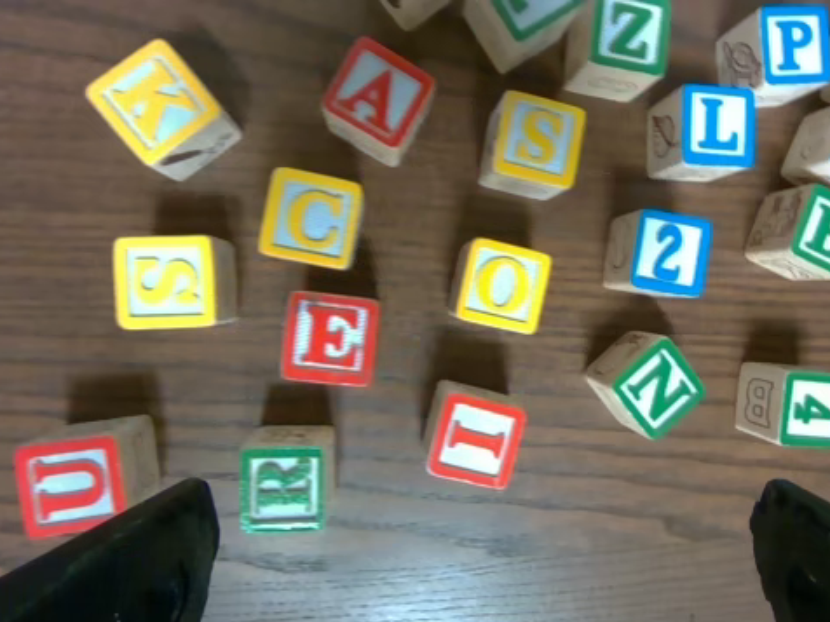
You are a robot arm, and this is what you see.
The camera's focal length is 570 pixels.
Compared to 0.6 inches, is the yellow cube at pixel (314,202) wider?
Yep.

